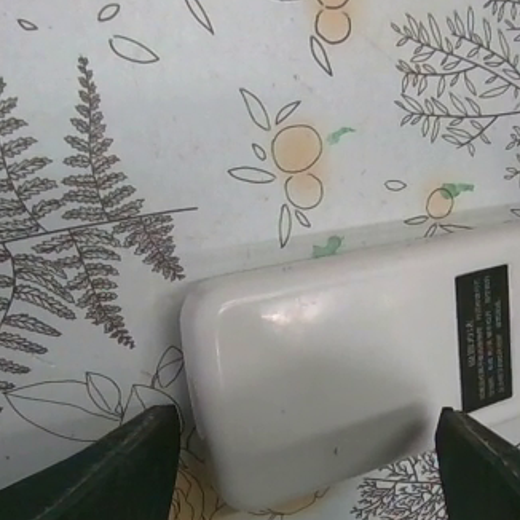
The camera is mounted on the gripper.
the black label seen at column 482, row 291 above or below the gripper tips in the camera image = Above.
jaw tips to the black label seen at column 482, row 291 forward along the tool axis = 2.9 centimetres.
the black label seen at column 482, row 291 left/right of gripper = Right.
